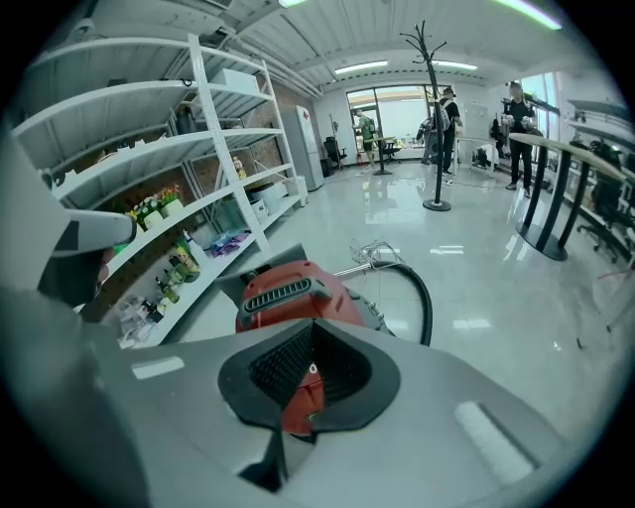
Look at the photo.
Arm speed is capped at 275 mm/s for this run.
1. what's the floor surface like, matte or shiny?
It's shiny, with light reflections showing on it.
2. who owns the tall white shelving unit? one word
Unknown
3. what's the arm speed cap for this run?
The arm speed cap is 275 mm/s.
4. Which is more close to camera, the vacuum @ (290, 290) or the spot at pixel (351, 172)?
The vacuum @ (290, 290).
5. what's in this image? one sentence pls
A fisheye view from a gripper of a bright room with white shelving on the left, a red machine with a black hose up front, and a few people standing near tables in the back.
